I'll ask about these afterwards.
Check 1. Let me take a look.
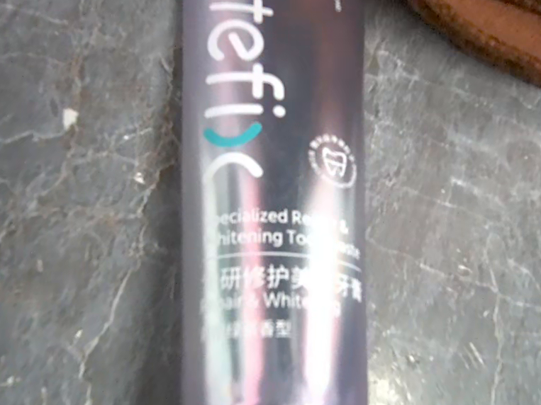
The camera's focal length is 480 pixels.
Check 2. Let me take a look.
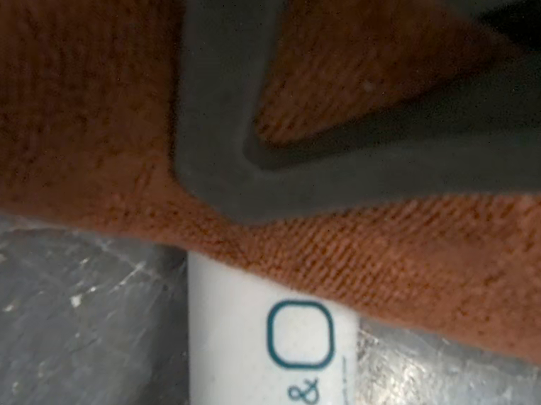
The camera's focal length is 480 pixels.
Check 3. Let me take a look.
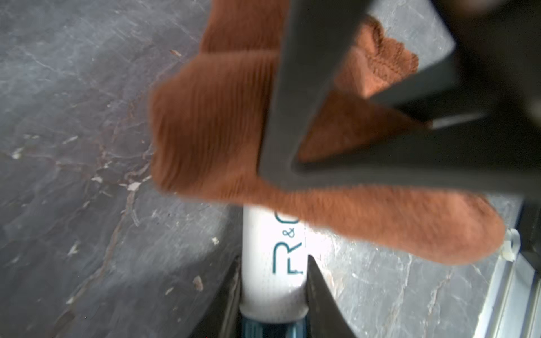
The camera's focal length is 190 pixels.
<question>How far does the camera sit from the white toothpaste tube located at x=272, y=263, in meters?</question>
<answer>Approx. 0.073 m</answer>
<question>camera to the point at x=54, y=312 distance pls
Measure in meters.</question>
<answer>Approx. 0.077 m</answer>
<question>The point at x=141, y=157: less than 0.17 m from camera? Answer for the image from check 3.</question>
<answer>Yes</answer>
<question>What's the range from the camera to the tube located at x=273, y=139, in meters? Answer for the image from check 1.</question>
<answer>Approx. 0.098 m</answer>
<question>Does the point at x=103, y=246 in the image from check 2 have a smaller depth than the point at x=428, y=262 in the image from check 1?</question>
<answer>Yes</answer>
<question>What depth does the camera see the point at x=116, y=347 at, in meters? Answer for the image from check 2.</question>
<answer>Approx. 0.100 m</answer>
